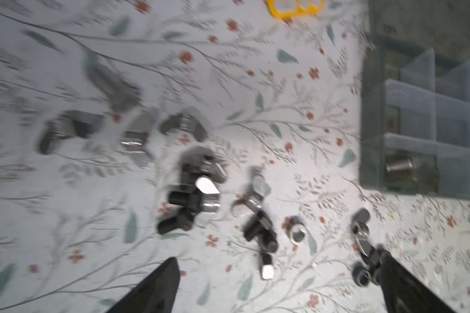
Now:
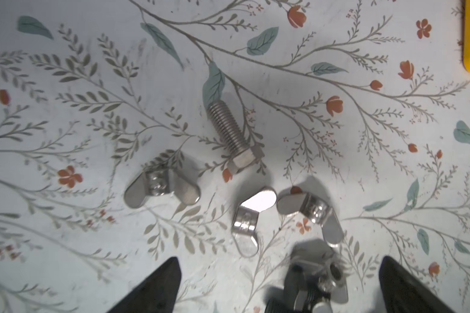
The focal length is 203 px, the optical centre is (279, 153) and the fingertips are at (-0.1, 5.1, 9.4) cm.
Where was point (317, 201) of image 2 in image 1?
[182, 115]
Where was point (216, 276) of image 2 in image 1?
[126, 188]
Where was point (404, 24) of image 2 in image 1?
out of view
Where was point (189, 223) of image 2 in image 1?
[94, 157]
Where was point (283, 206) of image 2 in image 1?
[164, 129]
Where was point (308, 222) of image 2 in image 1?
[188, 136]
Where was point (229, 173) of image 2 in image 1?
[119, 117]
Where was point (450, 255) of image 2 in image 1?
[297, 135]
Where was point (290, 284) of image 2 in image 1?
[185, 180]
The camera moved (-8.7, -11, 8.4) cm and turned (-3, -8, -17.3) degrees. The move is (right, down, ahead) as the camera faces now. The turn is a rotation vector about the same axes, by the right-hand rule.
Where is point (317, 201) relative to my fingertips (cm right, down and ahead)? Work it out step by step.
Same point in image 1: (182, 115)
Lens distortion: small
Without the rotation = (182, 115) rotated by (3, 8, 17.3) degrees = (230, 84)
Shift in y = 84 - 201 = -117 px
Pixels from centre = 84 - 153 = -69 px
Depth = (focal length * move down - pixels from centre * move ahead) / shift = (203 * (-11) - (-69) * 8.4) / (-117) = (-2233 - (-579.6)) / (-117) = -1653.4 / (-117) = 14.1 cm
Right of the camera ≈ 2.6 cm
Down from the camera ≈ 3.1 cm
From the fingertips = (right, down, depth) - fingertips = (2.6, 3.1, 14.1) - (-0.1, 5.1, 9.4) = (2.7, -2.0, 4.7) cm
Between the fingers? no
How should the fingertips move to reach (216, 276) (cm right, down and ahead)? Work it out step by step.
Same point in image 1: (126, 188)
Lens distortion: small
Without the rotation = (126, 188) rotated by (3, 8, 17.3) degrees = (165, 136)
Shift in y = 136 - 276 = -140 px
Pixels from centre = 136 - 153 = -17 px
Depth = (focal length * move down - pixels from centre * move ahead) / shift = (203 * (-11) - (-17) * 8.4) / (-140) = (-2233 - (-142.8)) / (-140) = -2090.2 / (-140) = 14.9 cm
Right of the camera ≈ -4.6 cm
Down from the camera ≈ 8.5 cm
From the fingertips = (right, down, depth) - fingertips = (-4.6, 8.5, 14.9) - (-0.1, 5.1, 9.4) = (-4.5, 3.4, 5.5) cm
Between the fingers? no
